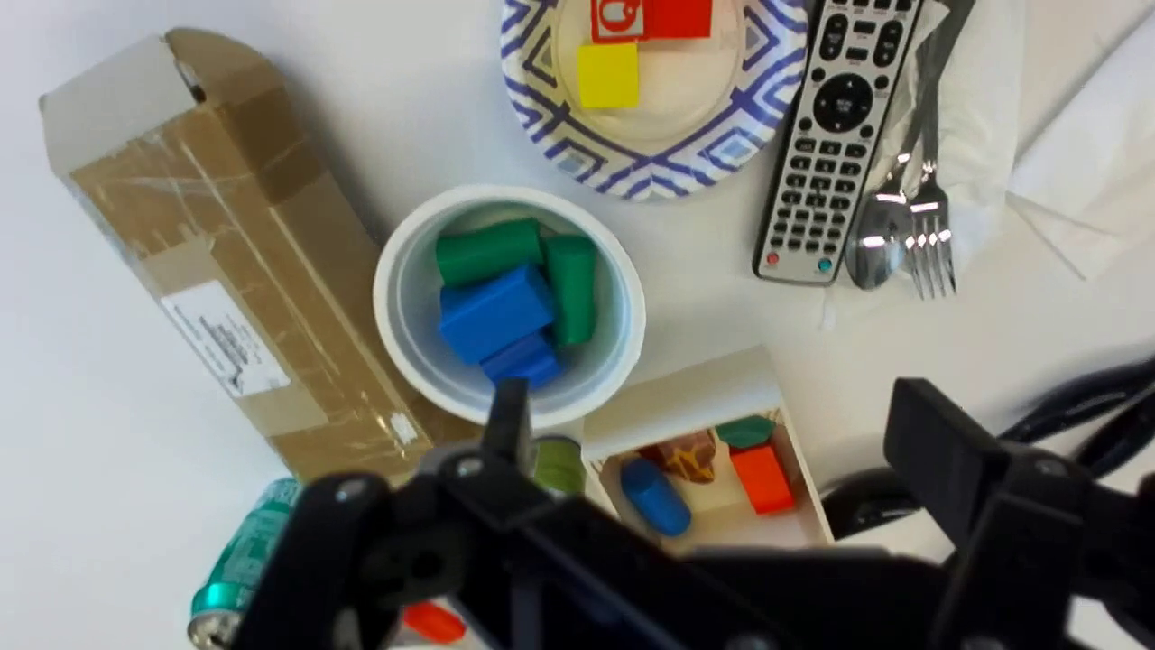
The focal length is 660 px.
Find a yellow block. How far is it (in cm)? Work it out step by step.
Location: (609, 76)
Opposite edges: (577, 77), (638, 76)
Span in pixels = sqrt((638 - 577)^2 + (77 - 76)^2) = 61 px
True span: about 3.2 cm
Distance from the camera = focal length * true span / span in pixels = 660 * 3.2 / 61 = 34.6 cm
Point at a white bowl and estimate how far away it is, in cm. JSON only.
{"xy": [623, 362], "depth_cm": 36.7}
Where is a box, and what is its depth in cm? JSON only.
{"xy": [689, 398], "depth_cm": 41.1}
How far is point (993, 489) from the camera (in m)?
0.103
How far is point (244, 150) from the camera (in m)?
0.328
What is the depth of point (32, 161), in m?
0.406
